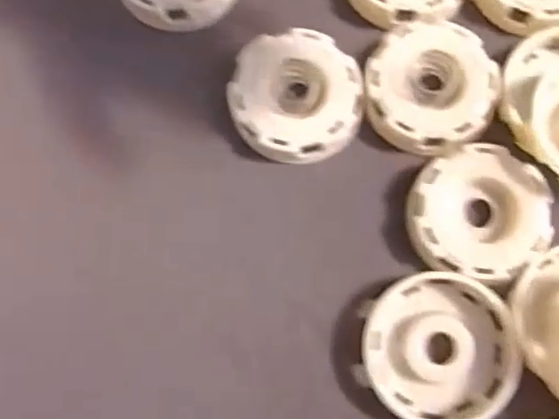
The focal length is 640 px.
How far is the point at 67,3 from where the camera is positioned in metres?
0.35

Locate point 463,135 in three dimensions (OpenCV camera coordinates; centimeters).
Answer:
(9.1, -3.7, 31.2)

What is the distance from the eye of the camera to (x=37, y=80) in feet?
1.14

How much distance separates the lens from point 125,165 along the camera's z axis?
0.34m

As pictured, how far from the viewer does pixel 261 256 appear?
0.33 meters

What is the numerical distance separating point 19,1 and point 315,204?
0.20 metres

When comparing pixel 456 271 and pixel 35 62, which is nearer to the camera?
pixel 456 271

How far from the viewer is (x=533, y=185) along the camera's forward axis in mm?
304

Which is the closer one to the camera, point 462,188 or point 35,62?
point 462,188

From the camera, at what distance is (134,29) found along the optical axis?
35.0 cm

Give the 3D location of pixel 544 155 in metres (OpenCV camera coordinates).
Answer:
(0.127, -0.026, 0.302)

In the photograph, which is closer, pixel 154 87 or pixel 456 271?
pixel 456 271

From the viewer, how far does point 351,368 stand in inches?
12.42

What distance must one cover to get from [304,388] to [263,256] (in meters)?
0.07

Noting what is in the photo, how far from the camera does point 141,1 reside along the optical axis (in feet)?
1.10

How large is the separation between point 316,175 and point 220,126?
0.187ft

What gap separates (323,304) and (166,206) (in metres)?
0.09

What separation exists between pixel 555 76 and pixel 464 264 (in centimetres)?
10.6

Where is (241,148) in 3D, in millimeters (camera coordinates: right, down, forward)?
(-20, -32, 337)

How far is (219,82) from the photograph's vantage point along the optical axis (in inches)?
13.57
